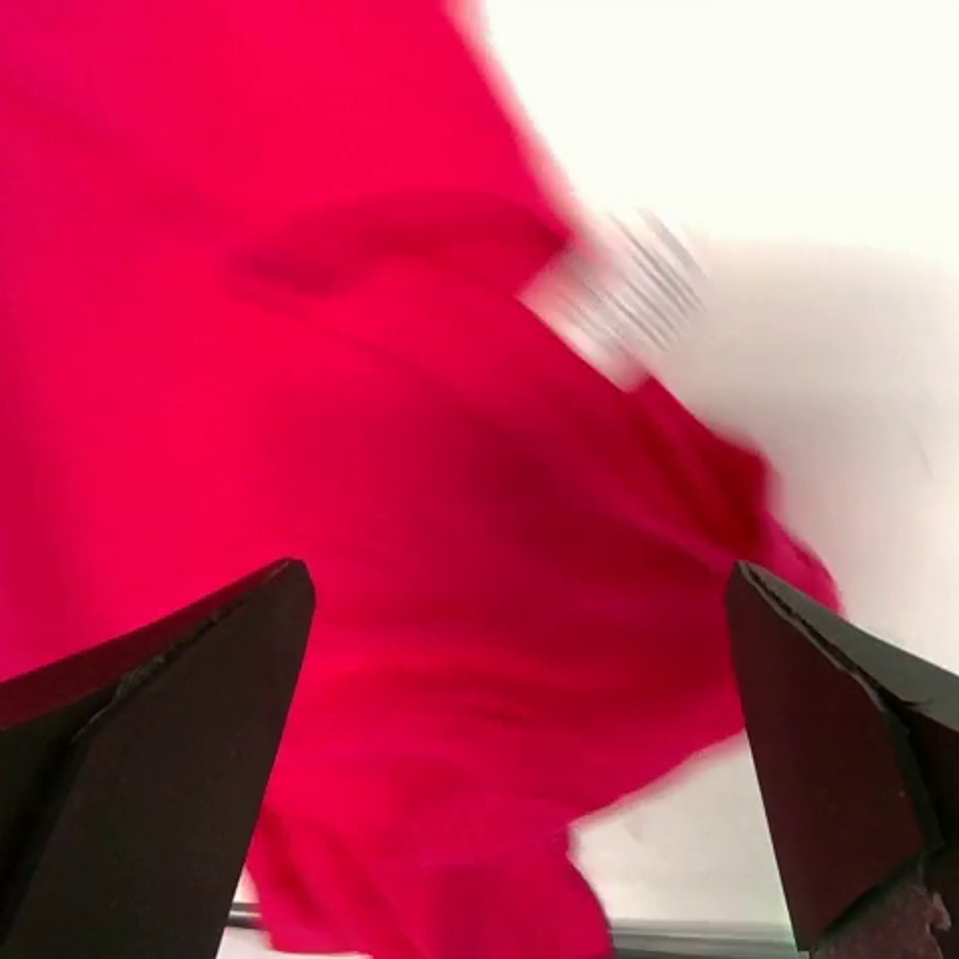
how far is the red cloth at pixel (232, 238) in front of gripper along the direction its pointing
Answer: about 10.9 cm
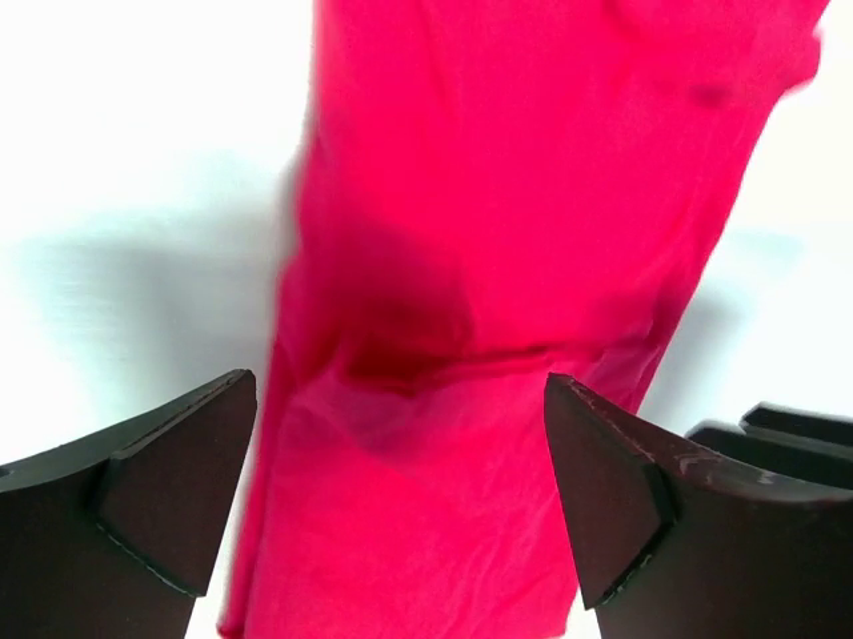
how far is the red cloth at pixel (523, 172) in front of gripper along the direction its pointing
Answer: about 10.7 cm
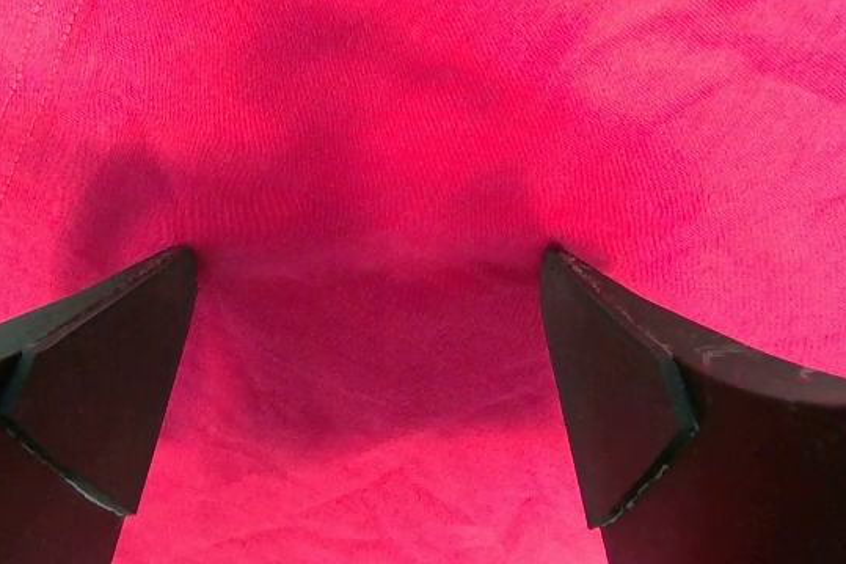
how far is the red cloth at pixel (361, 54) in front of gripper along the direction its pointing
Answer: about 2.7 cm
